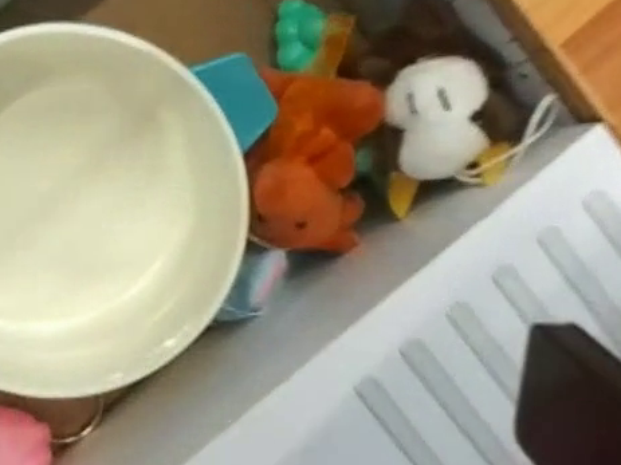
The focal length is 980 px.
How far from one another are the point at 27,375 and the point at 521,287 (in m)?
0.155

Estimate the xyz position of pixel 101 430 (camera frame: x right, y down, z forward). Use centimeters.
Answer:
(-7.5, 7.2, 34.7)

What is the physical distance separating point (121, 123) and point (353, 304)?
9.5cm

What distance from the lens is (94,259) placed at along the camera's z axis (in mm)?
330

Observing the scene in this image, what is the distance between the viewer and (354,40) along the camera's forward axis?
370 millimetres

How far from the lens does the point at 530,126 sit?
0.330 meters

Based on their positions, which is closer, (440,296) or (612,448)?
(612,448)

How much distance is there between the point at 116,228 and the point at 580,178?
145 mm

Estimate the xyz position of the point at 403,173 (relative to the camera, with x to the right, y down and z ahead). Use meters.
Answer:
(0.030, -0.020, 0.344)

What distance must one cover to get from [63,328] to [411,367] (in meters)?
0.114

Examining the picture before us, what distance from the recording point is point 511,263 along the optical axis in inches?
12.35

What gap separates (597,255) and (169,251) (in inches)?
5.18

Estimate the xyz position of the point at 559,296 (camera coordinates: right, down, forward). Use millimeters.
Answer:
(73, 20, 319)

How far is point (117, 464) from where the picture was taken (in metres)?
0.313

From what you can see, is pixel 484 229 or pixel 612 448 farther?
pixel 484 229

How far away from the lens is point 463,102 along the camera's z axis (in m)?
0.325

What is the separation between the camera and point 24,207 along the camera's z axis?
0.320 meters

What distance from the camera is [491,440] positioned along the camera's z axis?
31.3cm

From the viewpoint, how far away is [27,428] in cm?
33.6

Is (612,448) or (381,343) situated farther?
(381,343)

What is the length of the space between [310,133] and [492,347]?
0.089 m
